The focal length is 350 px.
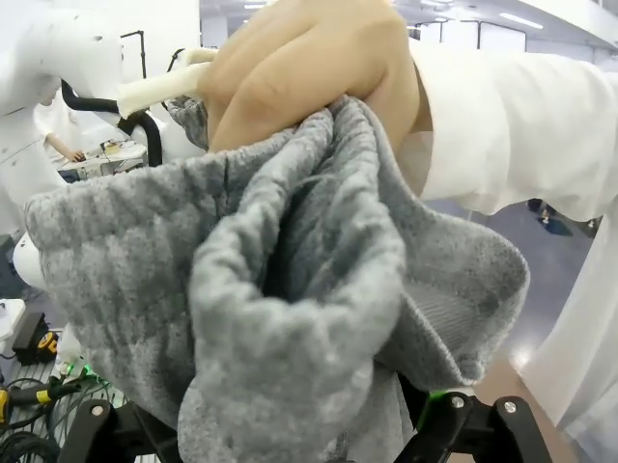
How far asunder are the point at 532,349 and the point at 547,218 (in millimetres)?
1876

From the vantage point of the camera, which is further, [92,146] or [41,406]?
[92,146]

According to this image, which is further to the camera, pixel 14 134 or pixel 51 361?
pixel 51 361

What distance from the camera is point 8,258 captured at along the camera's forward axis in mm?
1910

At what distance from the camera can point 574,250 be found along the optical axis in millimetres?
2452

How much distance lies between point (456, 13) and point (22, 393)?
7.10 metres

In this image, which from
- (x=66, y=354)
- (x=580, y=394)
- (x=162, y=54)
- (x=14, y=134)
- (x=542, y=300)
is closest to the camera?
(x=580, y=394)

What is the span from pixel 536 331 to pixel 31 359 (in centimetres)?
236.6

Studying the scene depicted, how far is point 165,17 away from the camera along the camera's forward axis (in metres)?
3.20

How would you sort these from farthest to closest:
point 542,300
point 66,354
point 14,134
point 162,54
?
1. point 162,54
2. point 542,300
3. point 66,354
4. point 14,134

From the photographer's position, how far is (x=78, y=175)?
208.2 centimetres

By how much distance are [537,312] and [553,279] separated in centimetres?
47.5

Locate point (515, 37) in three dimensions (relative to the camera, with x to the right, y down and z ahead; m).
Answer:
(3.516, -3.488, 4.500)

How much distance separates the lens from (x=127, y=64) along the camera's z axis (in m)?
2.07

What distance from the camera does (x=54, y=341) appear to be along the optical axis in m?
0.72

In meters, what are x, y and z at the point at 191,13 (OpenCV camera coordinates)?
(-1.358, -2.648, 3.314)

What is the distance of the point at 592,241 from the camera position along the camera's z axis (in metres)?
2.56

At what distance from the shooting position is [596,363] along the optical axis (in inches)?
14.08

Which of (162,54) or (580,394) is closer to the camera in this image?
(580,394)

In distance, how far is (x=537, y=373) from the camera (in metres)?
0.48

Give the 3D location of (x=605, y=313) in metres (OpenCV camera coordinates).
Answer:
(0.404, 0.097, 0.346)

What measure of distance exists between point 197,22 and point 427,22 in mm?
4460

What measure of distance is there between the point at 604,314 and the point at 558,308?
6.659 ft
